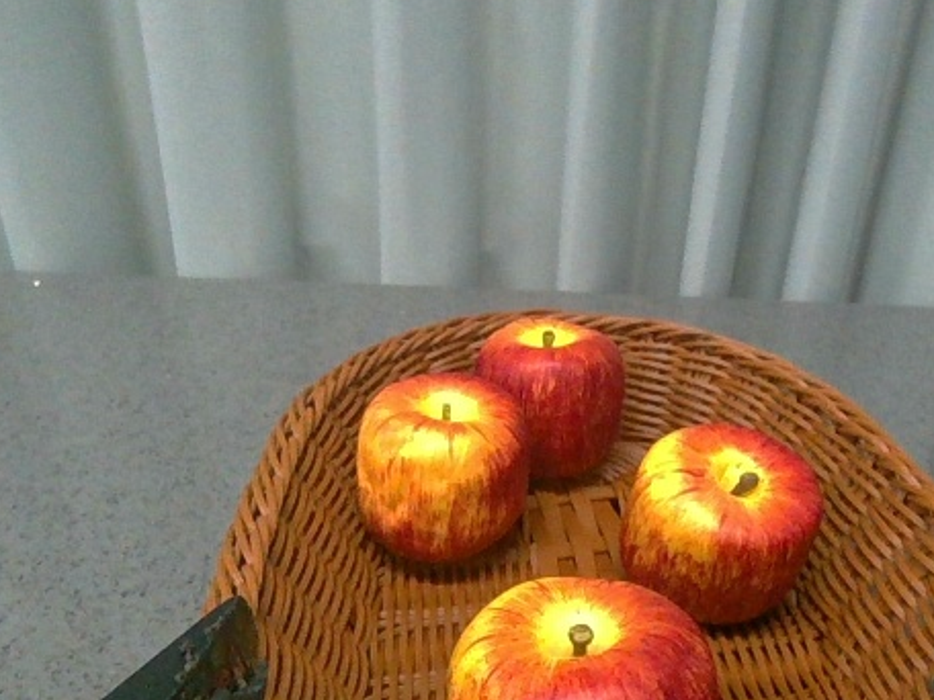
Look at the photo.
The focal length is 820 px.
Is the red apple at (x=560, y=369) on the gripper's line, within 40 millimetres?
no
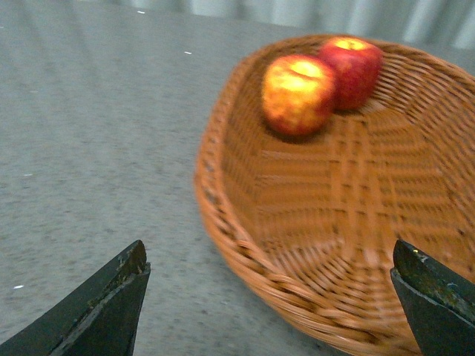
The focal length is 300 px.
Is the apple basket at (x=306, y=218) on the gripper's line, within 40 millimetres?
no
